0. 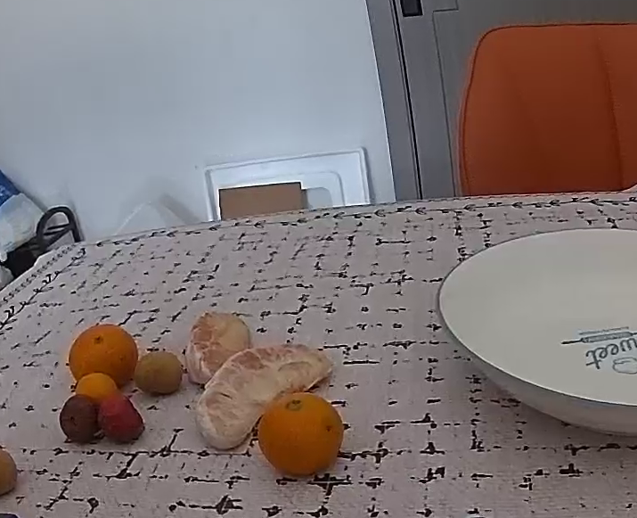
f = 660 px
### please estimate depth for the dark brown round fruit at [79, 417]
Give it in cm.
33.0

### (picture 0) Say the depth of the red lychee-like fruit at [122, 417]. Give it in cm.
32.7

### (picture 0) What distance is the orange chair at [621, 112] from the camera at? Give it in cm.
84.7

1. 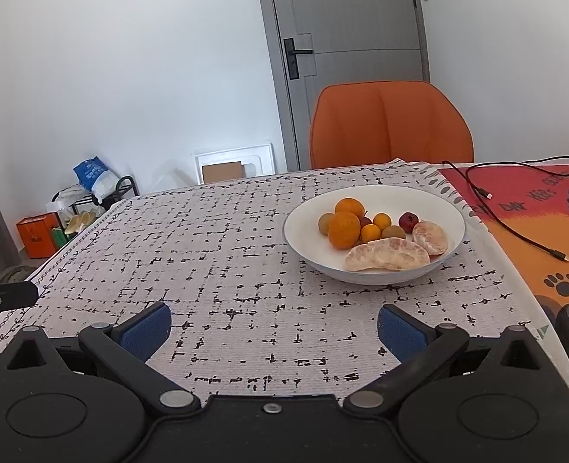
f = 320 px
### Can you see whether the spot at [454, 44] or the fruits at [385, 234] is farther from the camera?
spot at [454, 44]

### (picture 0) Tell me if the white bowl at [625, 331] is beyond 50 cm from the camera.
No.

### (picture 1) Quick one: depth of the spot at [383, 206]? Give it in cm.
41.8

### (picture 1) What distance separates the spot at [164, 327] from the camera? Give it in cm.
11.9

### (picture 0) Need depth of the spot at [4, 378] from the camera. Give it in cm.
40.8

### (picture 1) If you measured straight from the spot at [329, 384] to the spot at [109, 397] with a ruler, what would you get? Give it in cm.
19.6

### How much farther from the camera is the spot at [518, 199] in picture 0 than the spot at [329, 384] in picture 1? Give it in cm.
39.8

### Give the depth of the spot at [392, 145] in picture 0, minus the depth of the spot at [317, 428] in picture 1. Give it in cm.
178.3

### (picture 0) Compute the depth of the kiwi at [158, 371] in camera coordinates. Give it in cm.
36.8

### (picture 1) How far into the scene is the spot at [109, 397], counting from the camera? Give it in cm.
5.1

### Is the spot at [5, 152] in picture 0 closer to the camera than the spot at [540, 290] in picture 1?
No.

